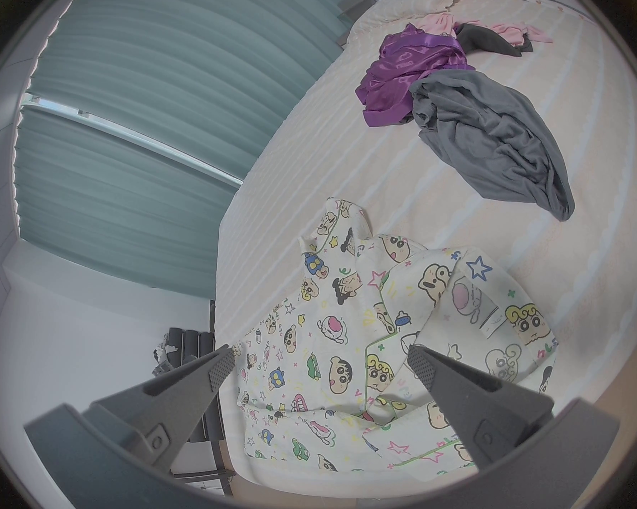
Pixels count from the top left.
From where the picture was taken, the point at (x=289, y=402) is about 28.5 cm away.
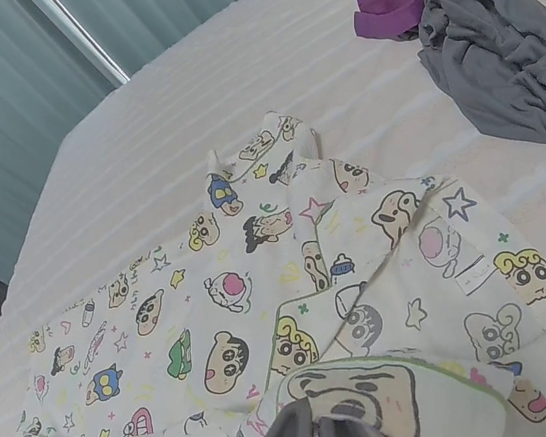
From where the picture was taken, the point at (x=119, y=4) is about 125.9 cm away.
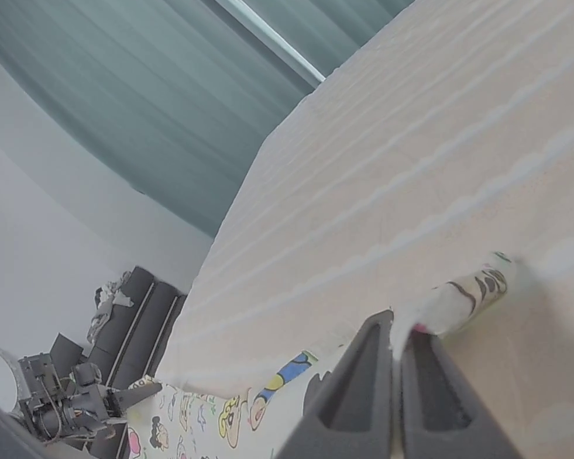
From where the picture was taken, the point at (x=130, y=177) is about 222.6 cm away.
